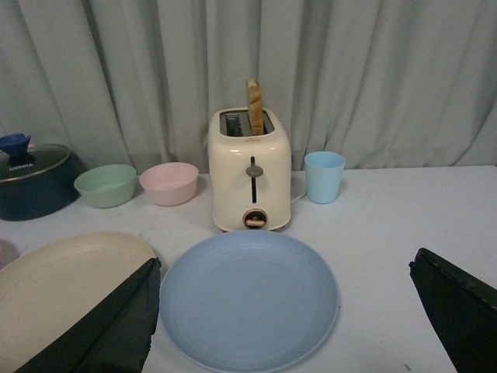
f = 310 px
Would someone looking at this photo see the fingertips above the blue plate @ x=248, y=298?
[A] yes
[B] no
[A]
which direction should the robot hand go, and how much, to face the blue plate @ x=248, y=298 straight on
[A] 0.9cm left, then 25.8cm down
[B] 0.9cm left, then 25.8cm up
[A]
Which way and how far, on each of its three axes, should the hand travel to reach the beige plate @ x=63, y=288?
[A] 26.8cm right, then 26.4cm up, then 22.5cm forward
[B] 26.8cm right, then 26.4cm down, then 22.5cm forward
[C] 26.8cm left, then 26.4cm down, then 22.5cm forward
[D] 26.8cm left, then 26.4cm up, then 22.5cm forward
[C]
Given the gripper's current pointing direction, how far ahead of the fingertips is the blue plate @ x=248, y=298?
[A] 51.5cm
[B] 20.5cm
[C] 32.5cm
[B]
